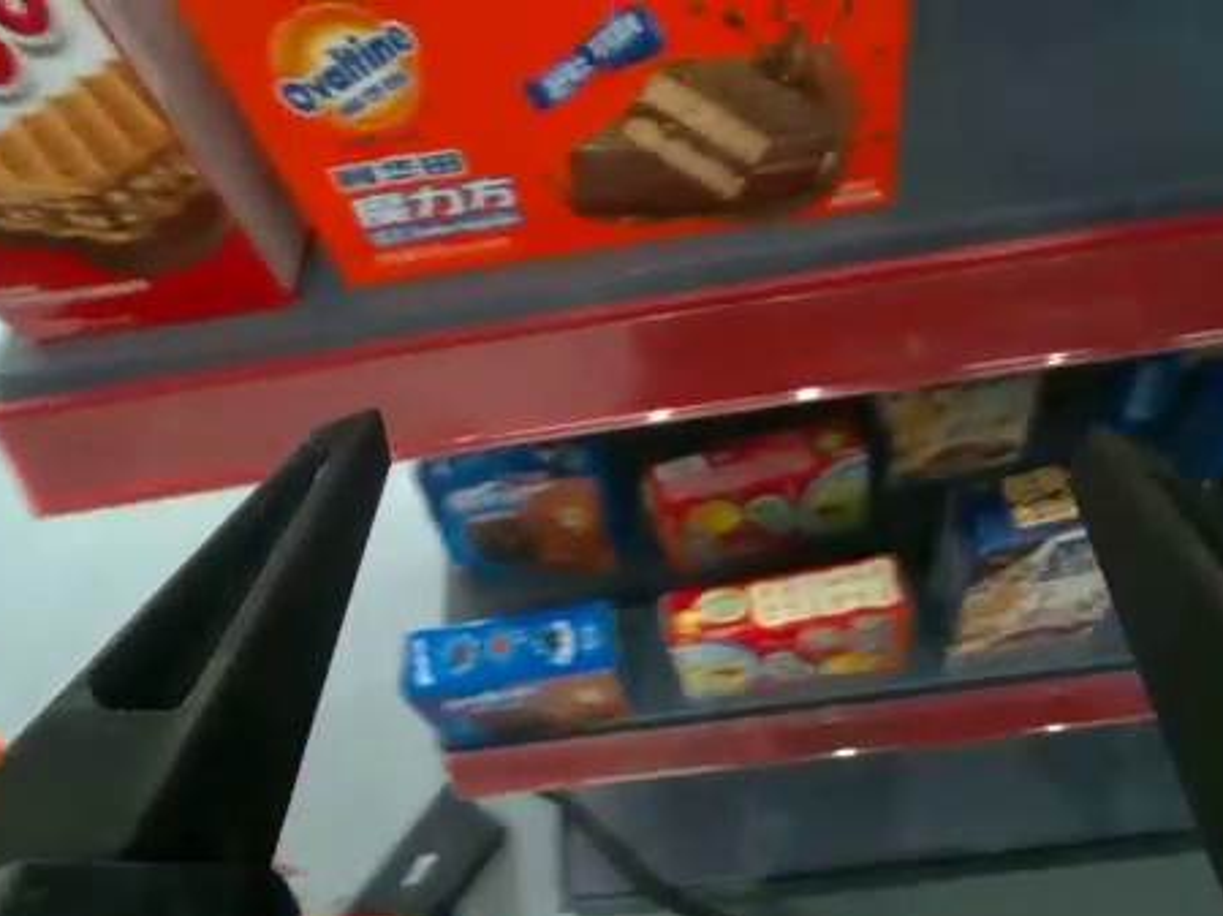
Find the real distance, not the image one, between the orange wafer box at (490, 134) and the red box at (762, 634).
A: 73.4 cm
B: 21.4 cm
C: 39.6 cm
C
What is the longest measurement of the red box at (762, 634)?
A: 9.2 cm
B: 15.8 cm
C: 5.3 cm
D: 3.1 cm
B
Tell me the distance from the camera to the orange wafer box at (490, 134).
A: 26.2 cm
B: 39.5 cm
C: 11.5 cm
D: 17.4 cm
A
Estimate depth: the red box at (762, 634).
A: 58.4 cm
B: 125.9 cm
A
